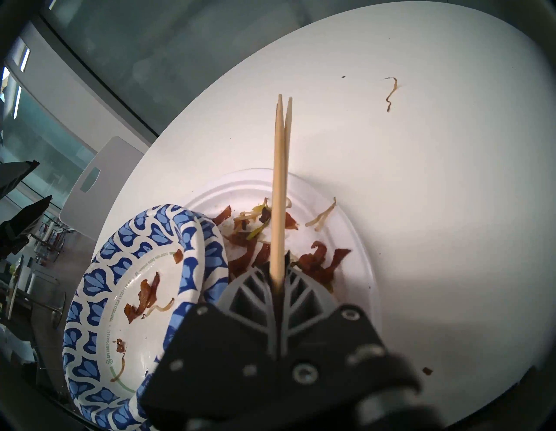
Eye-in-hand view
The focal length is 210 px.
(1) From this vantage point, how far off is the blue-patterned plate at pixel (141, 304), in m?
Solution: Estimated at 0.182 m.
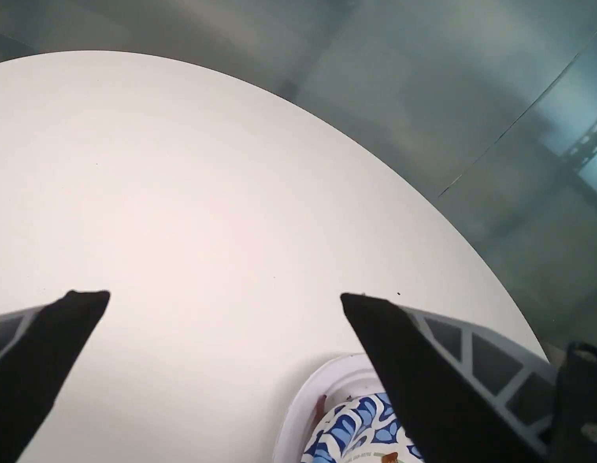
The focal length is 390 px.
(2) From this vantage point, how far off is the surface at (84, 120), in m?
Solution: Estimated at 0.358 m.
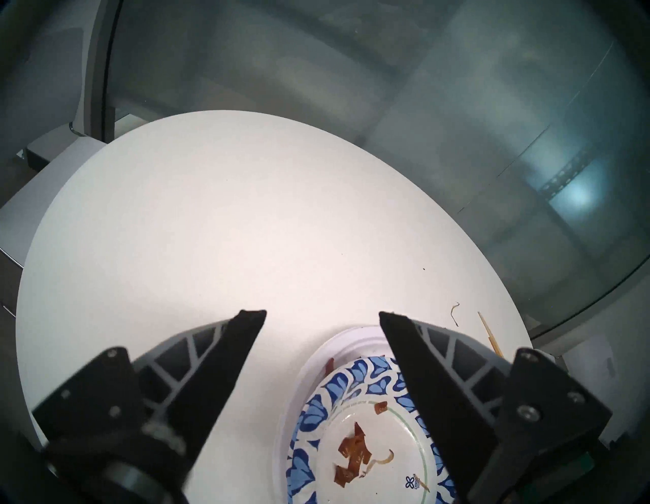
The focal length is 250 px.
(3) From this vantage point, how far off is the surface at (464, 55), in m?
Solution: Estimated at 0.566 m.
